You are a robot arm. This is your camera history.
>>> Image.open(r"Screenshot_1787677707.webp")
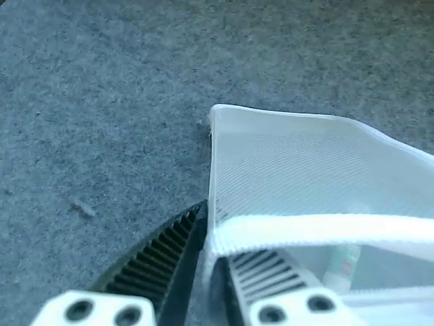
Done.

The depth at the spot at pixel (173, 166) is 28 cm.
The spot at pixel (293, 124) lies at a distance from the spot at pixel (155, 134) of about 13 cm.
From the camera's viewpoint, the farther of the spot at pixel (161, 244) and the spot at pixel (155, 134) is the spot at pixel (155, 134).
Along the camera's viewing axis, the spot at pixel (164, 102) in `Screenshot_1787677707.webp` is 31 cm out.
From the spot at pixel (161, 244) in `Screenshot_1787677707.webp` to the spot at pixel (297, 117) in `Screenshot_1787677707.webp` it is 20 cm.
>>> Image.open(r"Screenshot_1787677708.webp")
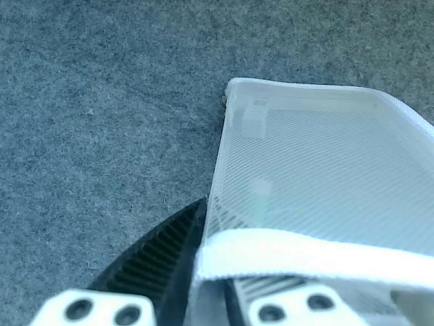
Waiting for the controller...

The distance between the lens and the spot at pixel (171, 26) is 27 cm.
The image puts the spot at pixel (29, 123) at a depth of 27 cm.
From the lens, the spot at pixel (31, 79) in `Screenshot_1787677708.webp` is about 27 cm away.
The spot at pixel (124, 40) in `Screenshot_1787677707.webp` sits 34 cm from the camera.
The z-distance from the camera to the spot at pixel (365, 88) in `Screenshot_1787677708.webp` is 27 cm.
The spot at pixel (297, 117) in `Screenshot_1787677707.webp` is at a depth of 27 cm.
